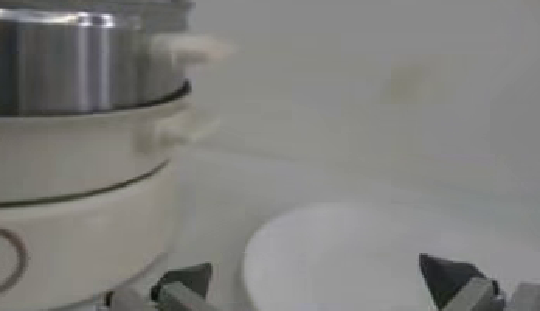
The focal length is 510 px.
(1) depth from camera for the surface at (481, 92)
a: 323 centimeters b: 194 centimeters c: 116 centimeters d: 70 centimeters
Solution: d
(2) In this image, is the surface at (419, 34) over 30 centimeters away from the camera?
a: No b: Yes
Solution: b
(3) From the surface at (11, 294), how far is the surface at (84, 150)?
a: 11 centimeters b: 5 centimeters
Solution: a
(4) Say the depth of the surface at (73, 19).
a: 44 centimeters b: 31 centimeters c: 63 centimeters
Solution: b
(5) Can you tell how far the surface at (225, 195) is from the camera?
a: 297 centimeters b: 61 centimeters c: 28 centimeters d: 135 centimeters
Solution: b
